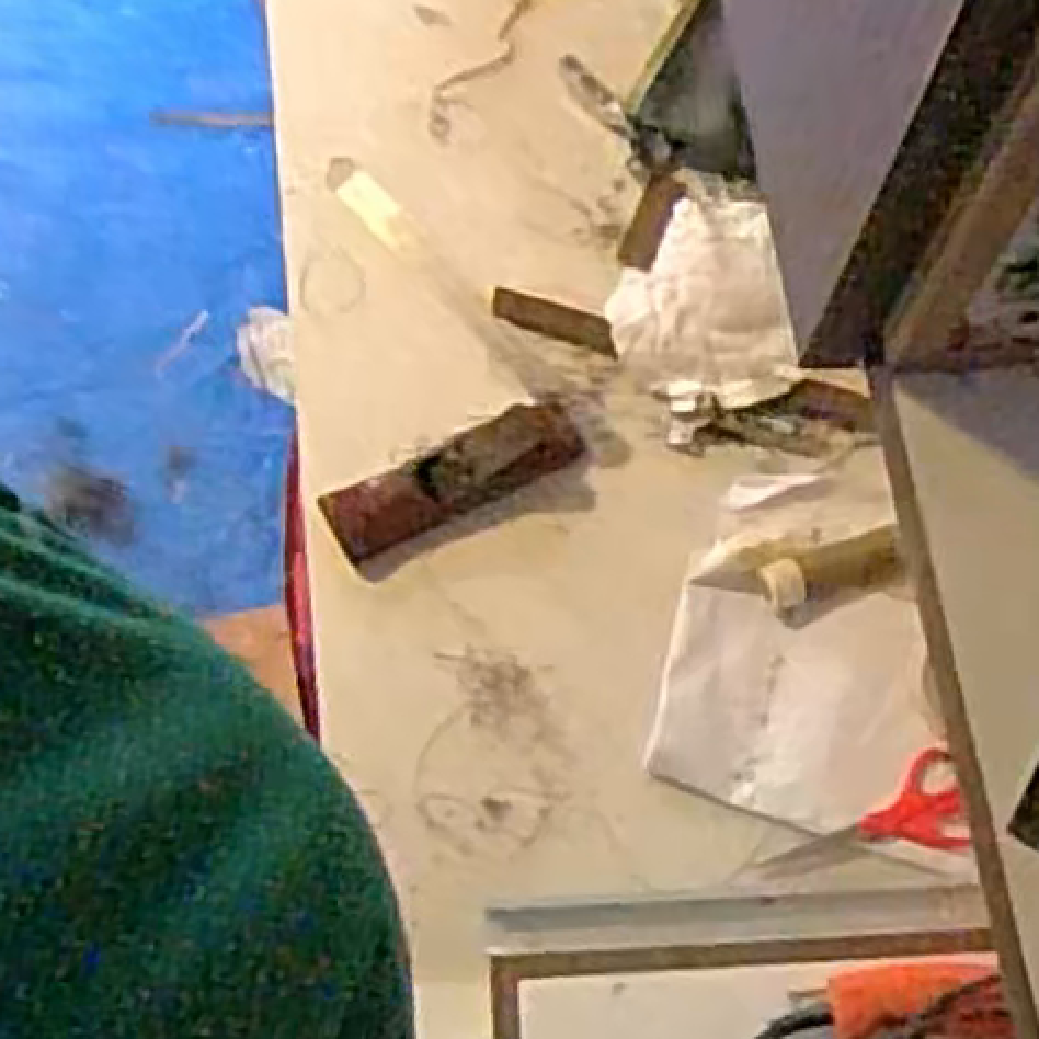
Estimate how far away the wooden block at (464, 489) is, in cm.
111.6
